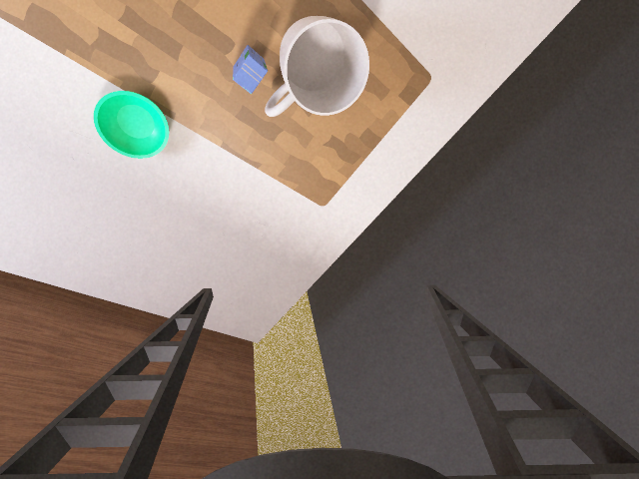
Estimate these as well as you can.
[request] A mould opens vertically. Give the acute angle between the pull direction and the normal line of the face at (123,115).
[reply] 1 degree
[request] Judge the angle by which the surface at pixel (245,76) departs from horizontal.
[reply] 0 degrees
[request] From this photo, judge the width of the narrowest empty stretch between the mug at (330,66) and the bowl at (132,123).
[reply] 4.9 in
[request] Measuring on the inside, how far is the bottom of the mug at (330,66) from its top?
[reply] 3.3 in
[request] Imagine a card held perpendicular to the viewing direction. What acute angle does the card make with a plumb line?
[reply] 51 degrees
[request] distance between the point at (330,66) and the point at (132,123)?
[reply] 10.4 in
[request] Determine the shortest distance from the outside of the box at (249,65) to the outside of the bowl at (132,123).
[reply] 4.0 in
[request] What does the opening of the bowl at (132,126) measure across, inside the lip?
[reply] 2.9 in
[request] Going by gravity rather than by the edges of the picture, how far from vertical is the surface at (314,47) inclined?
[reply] 90 degrees
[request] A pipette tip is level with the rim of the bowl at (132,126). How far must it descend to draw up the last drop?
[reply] 0.7 in
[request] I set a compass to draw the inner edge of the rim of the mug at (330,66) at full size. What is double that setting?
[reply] 3.4 in
